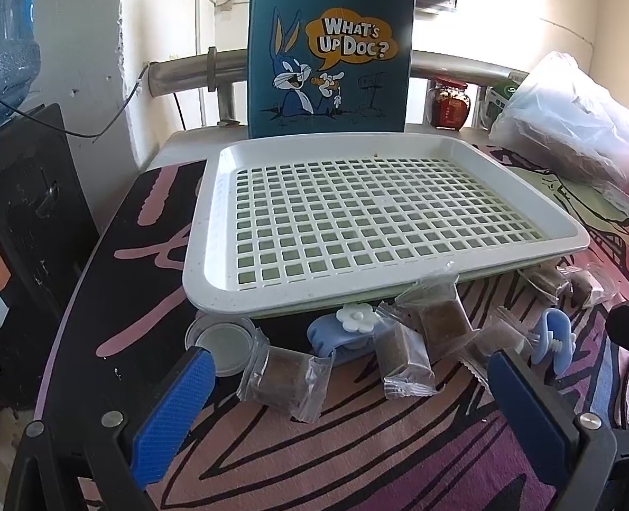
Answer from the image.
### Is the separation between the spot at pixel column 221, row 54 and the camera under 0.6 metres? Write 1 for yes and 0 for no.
1

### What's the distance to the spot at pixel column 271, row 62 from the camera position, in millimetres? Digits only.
412

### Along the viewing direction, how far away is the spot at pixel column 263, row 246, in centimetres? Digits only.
23.4

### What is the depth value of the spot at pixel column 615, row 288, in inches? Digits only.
7.6

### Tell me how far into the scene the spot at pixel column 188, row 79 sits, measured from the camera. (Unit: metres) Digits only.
0.463

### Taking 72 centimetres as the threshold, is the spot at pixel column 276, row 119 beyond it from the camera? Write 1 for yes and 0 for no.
0

